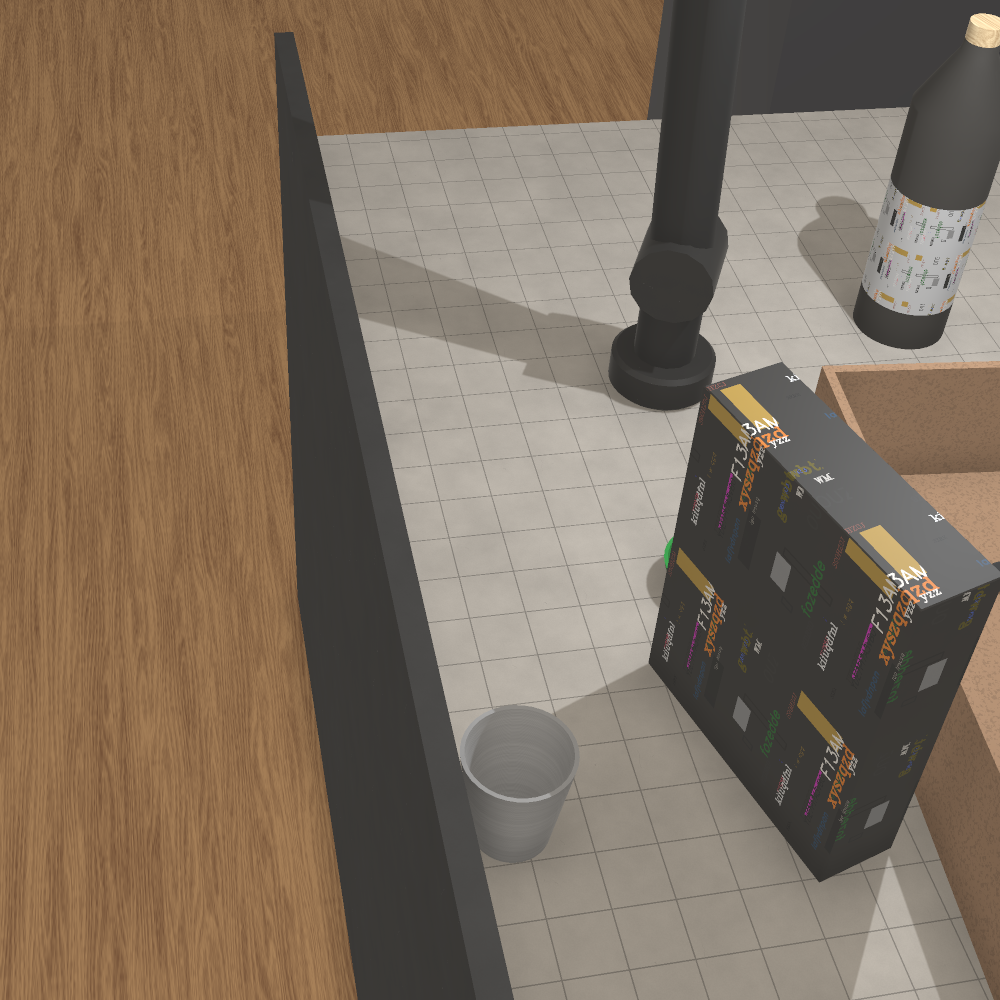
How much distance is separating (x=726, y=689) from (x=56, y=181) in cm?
224.9

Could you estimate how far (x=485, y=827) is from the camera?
0.984m

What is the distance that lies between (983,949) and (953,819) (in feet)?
0.277

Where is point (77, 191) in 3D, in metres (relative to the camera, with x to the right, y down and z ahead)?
(-0.805, -0.588, 2.896)

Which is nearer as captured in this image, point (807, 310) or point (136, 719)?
point (807, 310)

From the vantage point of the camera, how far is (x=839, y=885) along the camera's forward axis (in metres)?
1.013

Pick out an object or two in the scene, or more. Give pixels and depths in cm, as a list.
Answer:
- cup (517, 769): 102.9 cm

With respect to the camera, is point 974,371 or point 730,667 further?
point 974,371

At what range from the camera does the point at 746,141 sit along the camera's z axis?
1716 mm

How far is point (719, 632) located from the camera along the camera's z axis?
3.390 ft

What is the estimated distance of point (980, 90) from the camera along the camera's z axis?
1282mm

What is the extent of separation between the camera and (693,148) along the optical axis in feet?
3.934

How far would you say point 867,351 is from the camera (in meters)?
1.445

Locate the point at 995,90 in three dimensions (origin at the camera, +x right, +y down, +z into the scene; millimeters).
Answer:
(419, -346, 1286)

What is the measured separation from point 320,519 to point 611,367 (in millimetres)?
391

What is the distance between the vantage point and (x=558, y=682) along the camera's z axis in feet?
3.691

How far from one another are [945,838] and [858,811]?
0.314ft

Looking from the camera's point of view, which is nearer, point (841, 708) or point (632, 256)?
point (841, 708)
